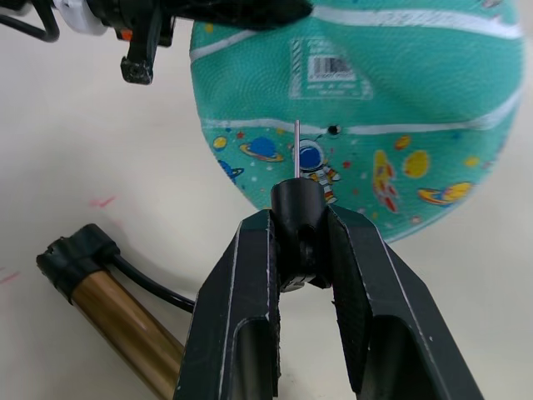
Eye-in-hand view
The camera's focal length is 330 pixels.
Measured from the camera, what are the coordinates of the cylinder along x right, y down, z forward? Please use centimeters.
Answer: (-6.9, 8.4, 18.1)
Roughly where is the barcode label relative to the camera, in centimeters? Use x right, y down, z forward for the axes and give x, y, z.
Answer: (2.8, -6.3, 15.9)
